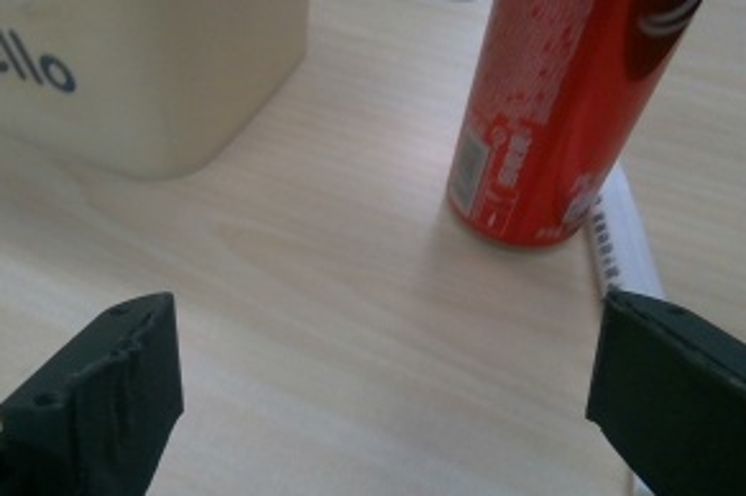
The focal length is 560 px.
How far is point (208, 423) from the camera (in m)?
0.17
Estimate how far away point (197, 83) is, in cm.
21.6
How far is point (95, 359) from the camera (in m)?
0.07
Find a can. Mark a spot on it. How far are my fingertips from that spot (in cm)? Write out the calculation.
Where the fingertips would meet: at (377, 313), depth ≈ 11.2 cm
Can: at (583, 31), depth ≈ 15.1 cm
Ahead = object depth - fingertip depth = 15.1 - 11.2 = 3.9 cm
Right of the fingertips ≈ 5.9 cm
Down from the fingertips ≈ -7.5 cm
Straight-line distance = √(ahead² + right² + down²) = √(3.9² + 5.9² + (-7.5)²) = 10.3 cm
